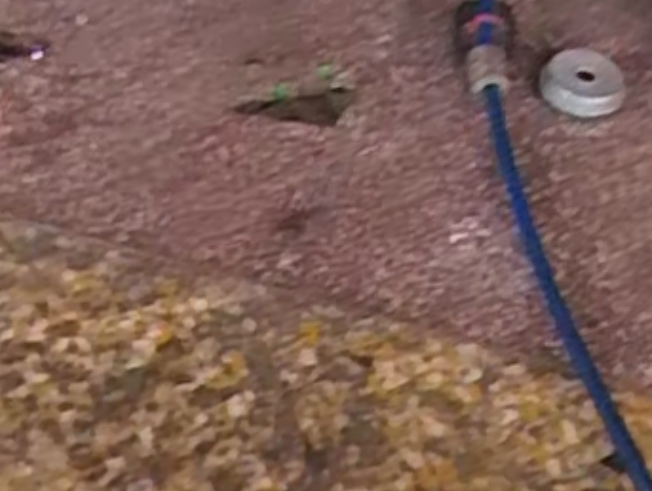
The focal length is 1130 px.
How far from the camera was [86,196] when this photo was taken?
31.52 inches

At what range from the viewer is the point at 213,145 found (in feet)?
2.773

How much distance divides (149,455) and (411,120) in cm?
35.0

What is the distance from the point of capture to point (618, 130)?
0.883 meters

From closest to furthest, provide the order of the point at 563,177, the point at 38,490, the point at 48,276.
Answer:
the point at 38,490, the point at 48,276, the point at 563,177

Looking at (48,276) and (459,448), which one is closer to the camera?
(459,448)

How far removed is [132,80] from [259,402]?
315 mm

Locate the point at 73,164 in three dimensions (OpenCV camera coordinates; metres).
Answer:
(-0.180, -0.058, 0.817)

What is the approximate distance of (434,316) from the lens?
74.8 centimetres

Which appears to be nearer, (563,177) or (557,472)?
(557,472)

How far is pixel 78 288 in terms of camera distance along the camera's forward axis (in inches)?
29.68

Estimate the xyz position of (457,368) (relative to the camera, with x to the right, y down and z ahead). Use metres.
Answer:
(0.083, 0.078, 0.721)

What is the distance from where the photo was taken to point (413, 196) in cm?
82.3

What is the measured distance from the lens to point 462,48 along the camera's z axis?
908mm

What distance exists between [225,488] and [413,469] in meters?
0.109

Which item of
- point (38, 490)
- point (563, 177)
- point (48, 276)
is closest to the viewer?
point (38, 490)

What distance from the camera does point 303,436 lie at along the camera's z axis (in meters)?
0.685

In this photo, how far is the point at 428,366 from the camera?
72.0 cm

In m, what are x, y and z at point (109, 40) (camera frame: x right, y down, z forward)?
(-0.176, -0.166, 0.925)

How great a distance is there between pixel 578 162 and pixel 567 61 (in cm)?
10.5

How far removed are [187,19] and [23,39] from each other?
0.134 meters

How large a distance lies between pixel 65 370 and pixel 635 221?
41.0cm
